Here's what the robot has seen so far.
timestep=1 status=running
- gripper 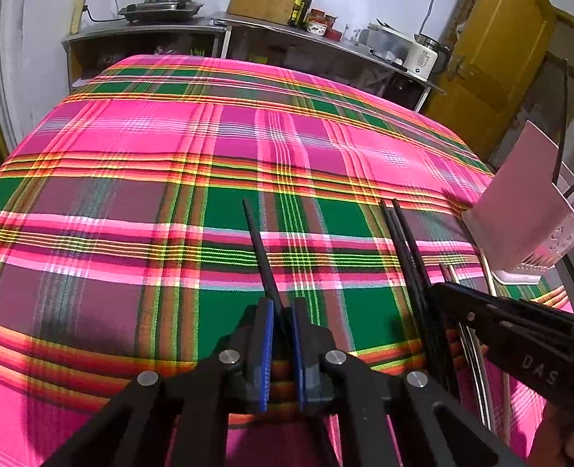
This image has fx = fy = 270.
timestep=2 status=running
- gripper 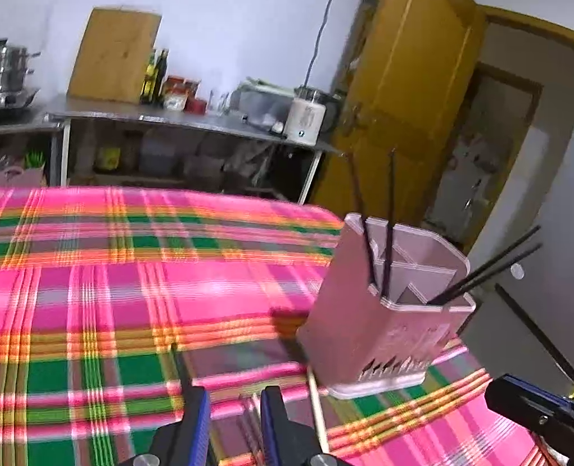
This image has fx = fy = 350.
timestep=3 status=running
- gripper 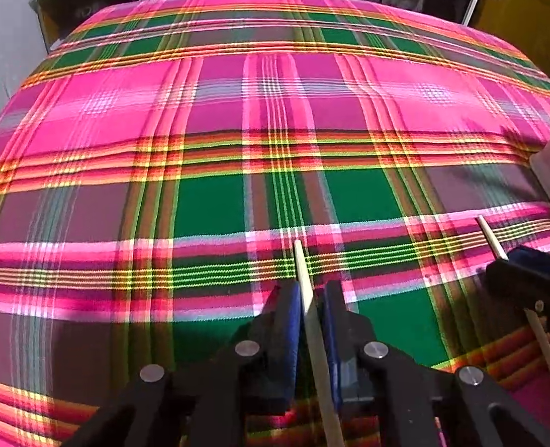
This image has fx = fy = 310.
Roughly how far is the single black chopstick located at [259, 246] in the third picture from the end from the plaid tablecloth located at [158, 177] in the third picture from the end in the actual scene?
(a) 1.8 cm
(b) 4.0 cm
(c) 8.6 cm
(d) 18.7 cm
c
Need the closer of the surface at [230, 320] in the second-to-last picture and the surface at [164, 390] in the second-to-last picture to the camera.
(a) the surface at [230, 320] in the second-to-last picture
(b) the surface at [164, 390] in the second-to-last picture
b
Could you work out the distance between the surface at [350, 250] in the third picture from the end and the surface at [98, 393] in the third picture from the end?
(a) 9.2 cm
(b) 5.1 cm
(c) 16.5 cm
c
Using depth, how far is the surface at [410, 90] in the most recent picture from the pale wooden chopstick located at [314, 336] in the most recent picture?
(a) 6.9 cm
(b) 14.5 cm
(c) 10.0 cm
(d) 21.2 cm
d
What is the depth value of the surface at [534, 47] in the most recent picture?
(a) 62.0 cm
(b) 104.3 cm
b
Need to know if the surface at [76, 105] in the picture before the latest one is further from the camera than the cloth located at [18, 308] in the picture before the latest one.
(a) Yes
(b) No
a
